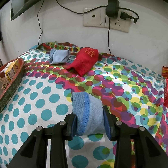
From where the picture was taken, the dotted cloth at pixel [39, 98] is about 16 centimeters away.
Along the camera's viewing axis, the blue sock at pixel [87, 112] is 9 centimeters out.
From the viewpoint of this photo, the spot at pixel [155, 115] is 11 centimeters away.
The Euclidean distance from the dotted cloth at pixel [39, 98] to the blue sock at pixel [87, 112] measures 13 centimeters.
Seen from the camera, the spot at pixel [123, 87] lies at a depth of 18 centimeters.
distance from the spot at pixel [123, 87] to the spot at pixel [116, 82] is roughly 2 centimeters
